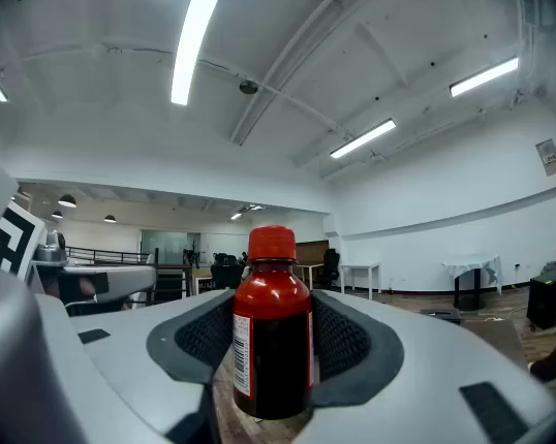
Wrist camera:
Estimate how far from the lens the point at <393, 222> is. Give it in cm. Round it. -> 334 cm.
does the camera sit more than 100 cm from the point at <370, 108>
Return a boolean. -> True
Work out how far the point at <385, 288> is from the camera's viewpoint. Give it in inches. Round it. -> 136 in.
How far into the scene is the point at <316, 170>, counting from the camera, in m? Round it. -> 4.69 m.
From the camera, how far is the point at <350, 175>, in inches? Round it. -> 167 in.
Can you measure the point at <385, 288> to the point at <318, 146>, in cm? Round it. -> 403 cm.
